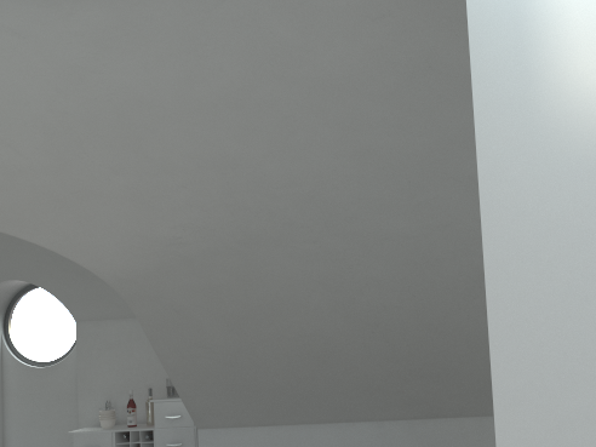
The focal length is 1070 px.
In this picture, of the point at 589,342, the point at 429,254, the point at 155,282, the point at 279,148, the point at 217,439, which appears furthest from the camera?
the point at 217,439

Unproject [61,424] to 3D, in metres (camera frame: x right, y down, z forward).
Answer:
(-2.20, 1.88, 10.25)

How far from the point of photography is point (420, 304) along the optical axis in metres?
7.49

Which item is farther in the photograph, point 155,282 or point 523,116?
point 155,282

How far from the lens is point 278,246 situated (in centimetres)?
715

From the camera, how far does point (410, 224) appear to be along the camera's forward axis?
686 centimetres

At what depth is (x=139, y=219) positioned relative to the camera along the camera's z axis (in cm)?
707

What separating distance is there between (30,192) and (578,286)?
4349 millimetres

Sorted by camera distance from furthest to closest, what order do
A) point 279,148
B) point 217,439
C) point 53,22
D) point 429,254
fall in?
point 217,439 > point 429,254 > point 279,148 > point 53,22

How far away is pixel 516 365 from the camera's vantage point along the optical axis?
3.55m

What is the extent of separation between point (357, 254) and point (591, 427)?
3.74 metres

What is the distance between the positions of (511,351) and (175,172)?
355 centimetres

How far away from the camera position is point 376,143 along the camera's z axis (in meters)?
6.34

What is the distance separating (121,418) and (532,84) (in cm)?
717

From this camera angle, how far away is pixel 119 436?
9534mm

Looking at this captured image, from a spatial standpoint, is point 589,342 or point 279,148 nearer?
point 589,342

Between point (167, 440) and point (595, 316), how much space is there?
638 centimetres

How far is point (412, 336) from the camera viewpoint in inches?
306

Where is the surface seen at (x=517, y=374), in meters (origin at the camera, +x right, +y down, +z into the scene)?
(0.73, 0.51, 3.55)

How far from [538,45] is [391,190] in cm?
306

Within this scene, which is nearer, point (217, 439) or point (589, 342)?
point (589, 342)

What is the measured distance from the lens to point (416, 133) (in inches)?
246

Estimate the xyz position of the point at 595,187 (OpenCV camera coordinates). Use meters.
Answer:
(1.00, -0.12, 3.53)
